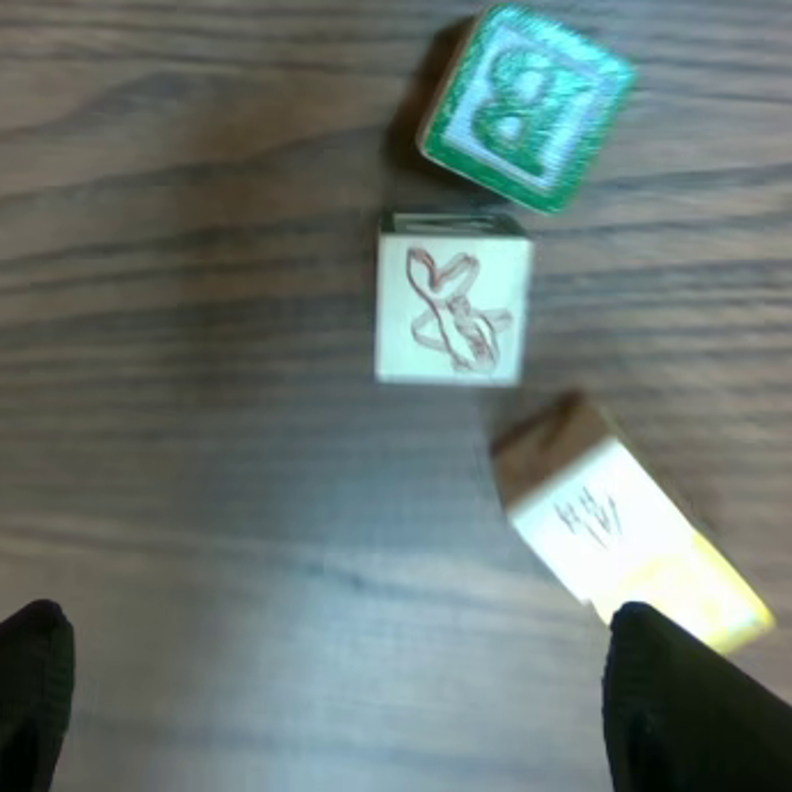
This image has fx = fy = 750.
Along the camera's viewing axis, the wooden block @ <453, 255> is 0.15 m out.
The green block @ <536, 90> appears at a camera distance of 0.13 m.
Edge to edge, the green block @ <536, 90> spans 0.03 m.
